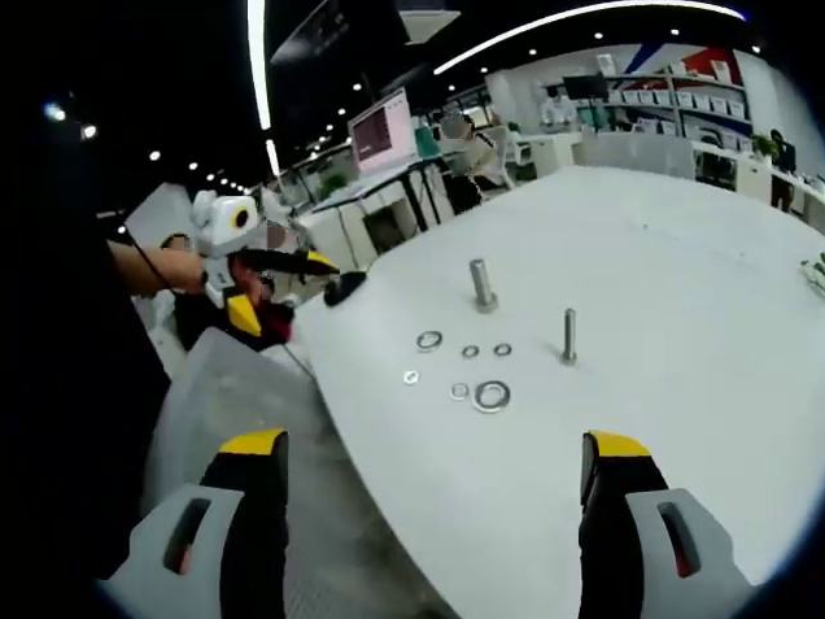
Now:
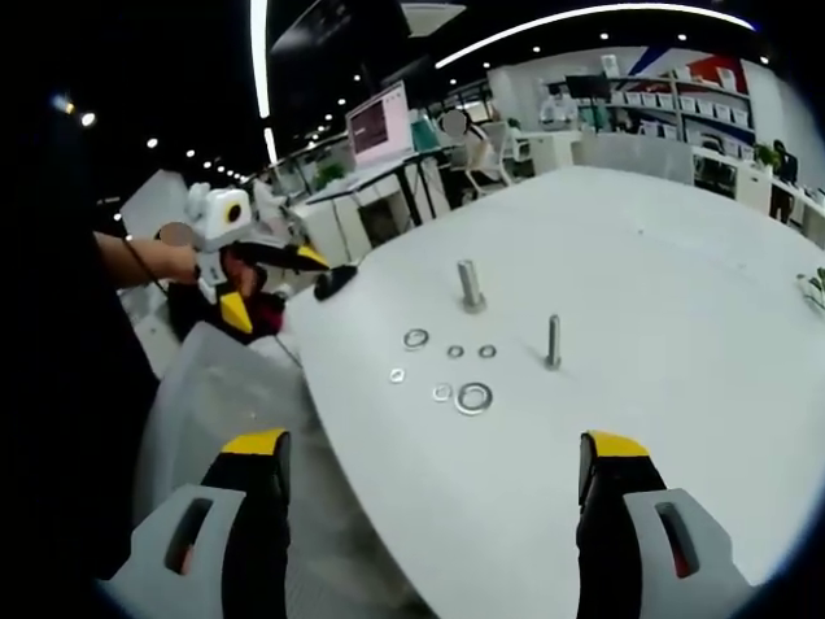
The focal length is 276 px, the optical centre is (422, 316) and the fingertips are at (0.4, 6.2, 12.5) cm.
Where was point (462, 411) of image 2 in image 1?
[479, 409]
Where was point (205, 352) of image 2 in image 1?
[214, 359]
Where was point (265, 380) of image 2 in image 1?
[276, 388]
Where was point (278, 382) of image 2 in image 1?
[289, 389]
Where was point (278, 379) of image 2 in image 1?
[289, 387]
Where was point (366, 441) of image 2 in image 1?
[382, 446]
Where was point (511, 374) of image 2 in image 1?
[529, 371]
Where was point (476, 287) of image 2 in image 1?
[488, 287]
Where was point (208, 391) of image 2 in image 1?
[218, 399]
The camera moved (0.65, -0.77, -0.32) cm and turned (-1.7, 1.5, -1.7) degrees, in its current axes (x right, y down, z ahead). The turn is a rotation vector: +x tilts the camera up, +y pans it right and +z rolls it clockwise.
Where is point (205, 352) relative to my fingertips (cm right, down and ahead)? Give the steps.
In image 1: (214, 359)
Lens distortion: too large to triangulate
Depth: about 23.3 cm
Right of the camera: about -23.8 cm
Down from the camera: about 4.0 cm
Offset = (right, down, depth) - fingertips = (-23.8, 4.0, 23.3) - (0.4, 6.2, 12.5) = (-24.2, -2.2, 10.8) cm
Would the fingertips close on that exact spot? no
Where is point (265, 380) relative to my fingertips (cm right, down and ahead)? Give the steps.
In image 1: (276, 388)
Lens distortion: too large to triangulate
Depth: about 29.4 cm
Right of the camera: about -19.3 cm
Down from the camera: about 7.9 cm
Offset = (right, down, depth) - fingertips = (-19.3, 7.9, 29.4) - (0.4, 6.2, 12.5) = (-19.7, 1.7, 16.9) cm
Would the fingertips close on that exact spot? no
